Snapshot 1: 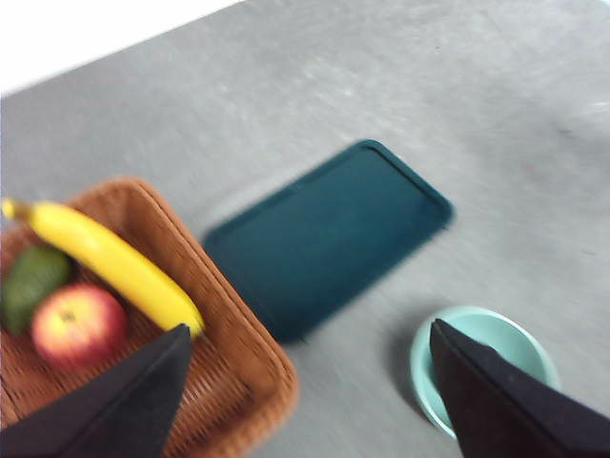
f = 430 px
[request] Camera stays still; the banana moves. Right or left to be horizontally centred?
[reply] right
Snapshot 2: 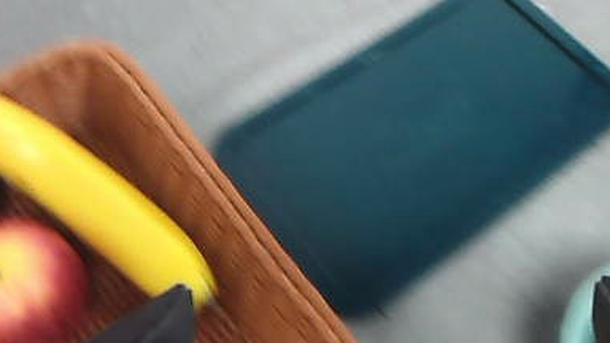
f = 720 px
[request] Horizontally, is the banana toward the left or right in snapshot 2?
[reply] left
